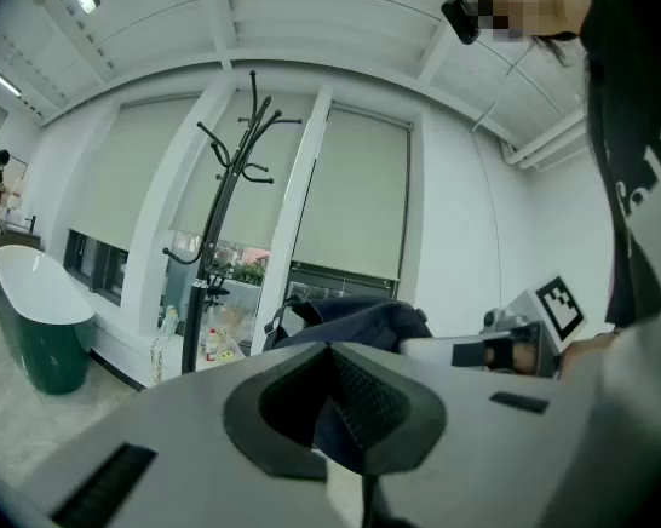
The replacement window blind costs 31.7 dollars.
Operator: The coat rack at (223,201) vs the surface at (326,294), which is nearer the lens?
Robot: the coat rack at (223,201)
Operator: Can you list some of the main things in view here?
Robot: Coat rack, bathtub, windows, blinds, dark fabric, gripper
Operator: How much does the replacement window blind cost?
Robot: The replacement window blind costs 31.7 dollars.
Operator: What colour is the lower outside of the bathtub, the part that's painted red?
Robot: Green
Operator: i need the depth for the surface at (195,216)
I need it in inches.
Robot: roughly 41.1 inches
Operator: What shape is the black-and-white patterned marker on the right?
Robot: Roughly square
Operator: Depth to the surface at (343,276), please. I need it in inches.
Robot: roughly 49.8 inches
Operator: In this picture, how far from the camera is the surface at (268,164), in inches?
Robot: roughly 44.4 inches
